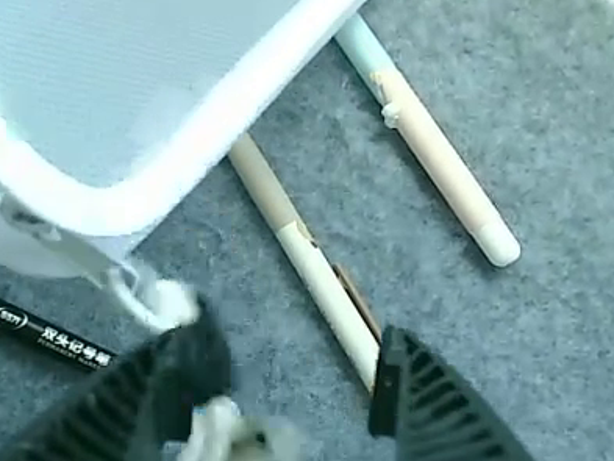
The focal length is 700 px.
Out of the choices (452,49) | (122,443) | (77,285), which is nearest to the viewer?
(122,443)

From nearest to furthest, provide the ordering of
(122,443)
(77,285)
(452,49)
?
(122,443)
(77,285)
(452,49)

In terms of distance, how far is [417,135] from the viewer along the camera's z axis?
251mm

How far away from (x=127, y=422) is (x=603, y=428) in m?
0.194

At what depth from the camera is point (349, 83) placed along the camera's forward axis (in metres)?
0.263

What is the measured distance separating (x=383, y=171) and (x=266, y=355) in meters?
0.078

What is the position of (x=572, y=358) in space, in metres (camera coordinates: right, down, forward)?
(0.090, 0.043, 0.249)

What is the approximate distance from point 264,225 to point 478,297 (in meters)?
0.078

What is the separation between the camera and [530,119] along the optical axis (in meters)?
0.267

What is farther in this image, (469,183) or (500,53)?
(500,53)

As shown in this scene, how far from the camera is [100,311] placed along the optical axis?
0.236 metres

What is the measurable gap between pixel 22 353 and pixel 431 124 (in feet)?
0.529

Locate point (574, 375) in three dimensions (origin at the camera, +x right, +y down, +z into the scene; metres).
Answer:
(0.090, 0.049, 0.248)

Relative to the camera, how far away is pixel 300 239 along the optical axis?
240 millimetres

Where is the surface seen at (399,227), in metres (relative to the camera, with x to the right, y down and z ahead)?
(0.033, -0.001, 0.253)

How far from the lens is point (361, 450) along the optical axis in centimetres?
23.5

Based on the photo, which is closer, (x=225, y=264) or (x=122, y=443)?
(x=122, y=443)

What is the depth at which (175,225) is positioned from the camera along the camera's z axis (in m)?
0.245

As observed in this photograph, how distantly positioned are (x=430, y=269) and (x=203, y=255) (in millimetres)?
79

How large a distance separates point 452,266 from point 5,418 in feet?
0.523

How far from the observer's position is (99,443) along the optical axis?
0.315 ft

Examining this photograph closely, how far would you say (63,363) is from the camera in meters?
0.230

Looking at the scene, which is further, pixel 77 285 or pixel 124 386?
pixel 77 285
